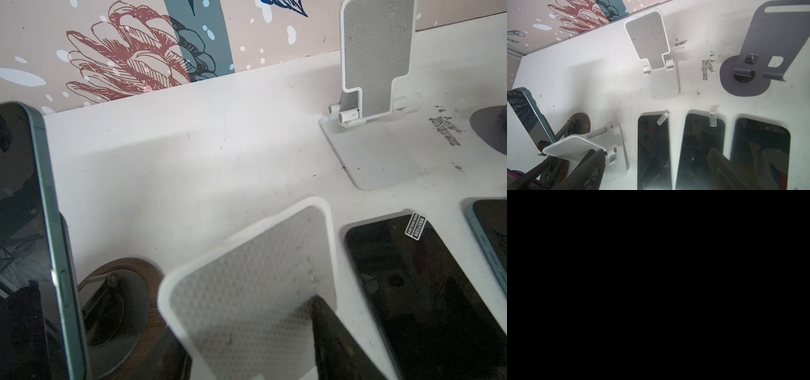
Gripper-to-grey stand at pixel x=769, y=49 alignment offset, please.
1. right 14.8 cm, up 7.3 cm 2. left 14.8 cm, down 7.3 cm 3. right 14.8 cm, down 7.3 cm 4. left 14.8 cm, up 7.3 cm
1
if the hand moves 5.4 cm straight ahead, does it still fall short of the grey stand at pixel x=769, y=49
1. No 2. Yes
2
